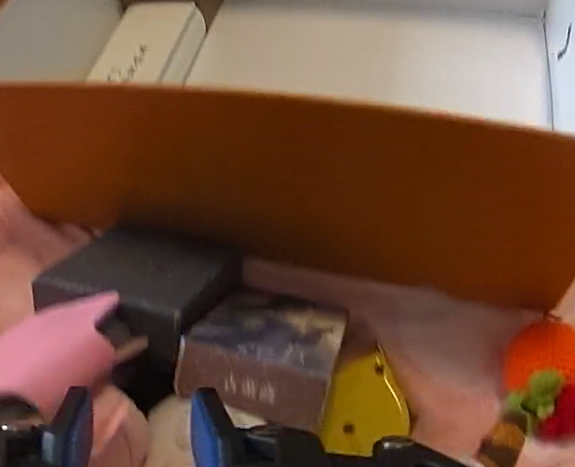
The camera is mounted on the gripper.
The point at column 185, row 328 to the point at column 479, row 84, how far? Report lengths in m. Return JSON.

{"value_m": 0.234}

Let me know the depth of the point at column 413, row 163. Report lengths in m. Return JSON.

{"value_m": 0.203}

Judge whether the point at column 172, row 93 lies more than 0.3 m away from the camera. Return JSON.

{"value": false}

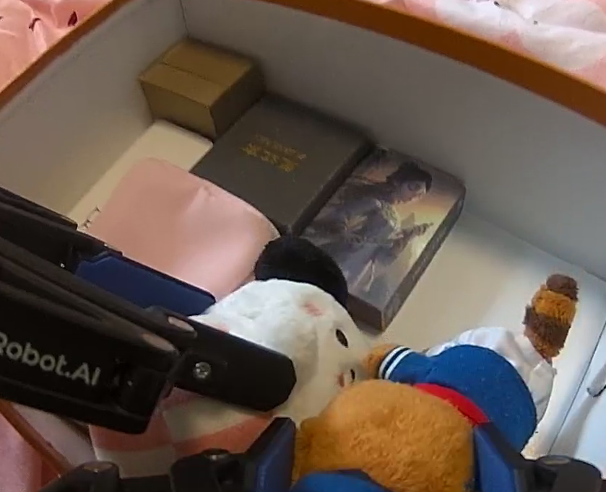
The point at column 50, row 130 to the point at column 113, row 65, how far? Report lengths in m. Return JSON.

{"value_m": 0.051}

Let me know the depth of the point at column 494, row 360. Report lengths in m. Return JSON.

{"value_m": 0.156}

Judge whether the point at column 128, row 405 lies more than 0.2 m away from the camera. Return JSON.

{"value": false}

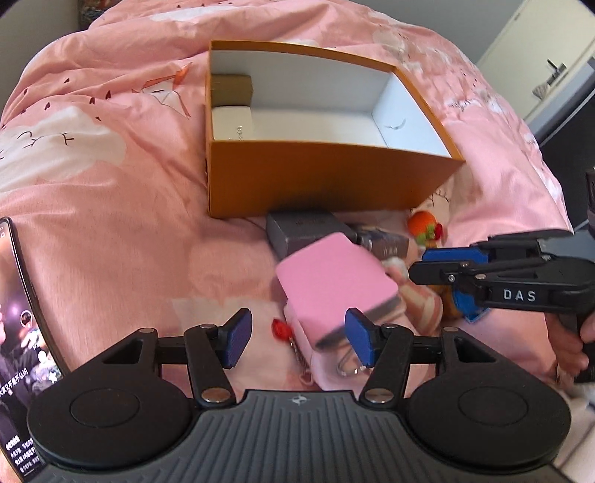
The point at column 168, row 440 to the point at column 465, row 97, how far? Report lengths in m. Return JSON.

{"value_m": 1.022}

Let me know the depth of the point at column 374, row 266. Report lengths in m. Return JSON.

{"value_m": 0.207}

Judge whether the point at column 168, row 440 lies more than 0.03 m away from the camera. Return JSON.

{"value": true}

